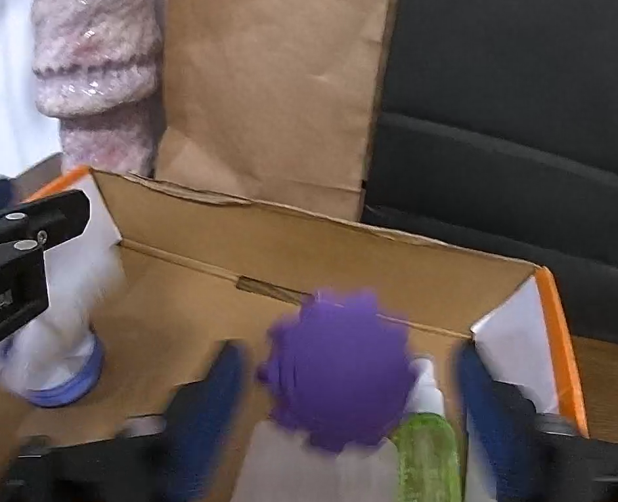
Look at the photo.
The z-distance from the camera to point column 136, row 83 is 30.7cm.
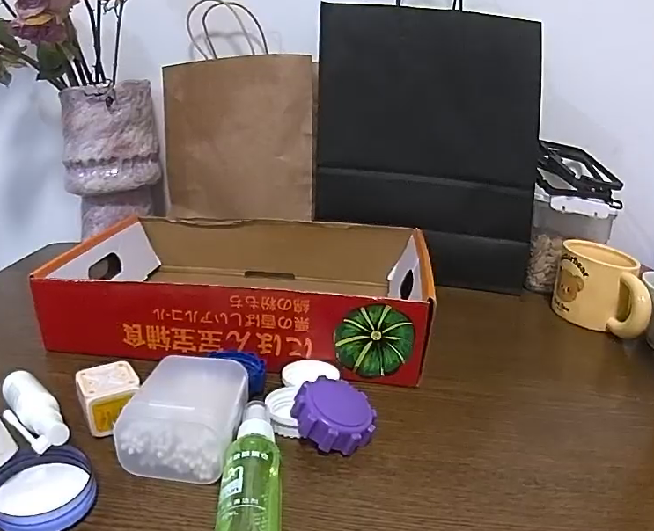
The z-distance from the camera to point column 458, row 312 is 54.9cm.
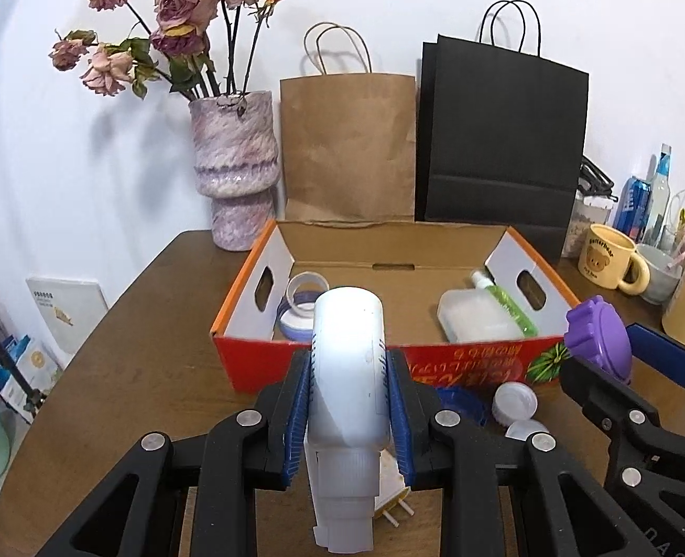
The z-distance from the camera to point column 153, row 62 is 32.9cm.
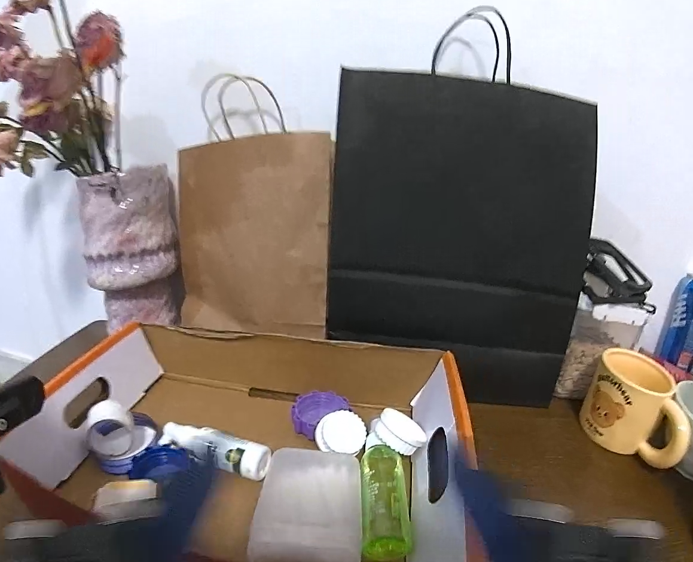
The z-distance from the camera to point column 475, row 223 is 31.6cm.
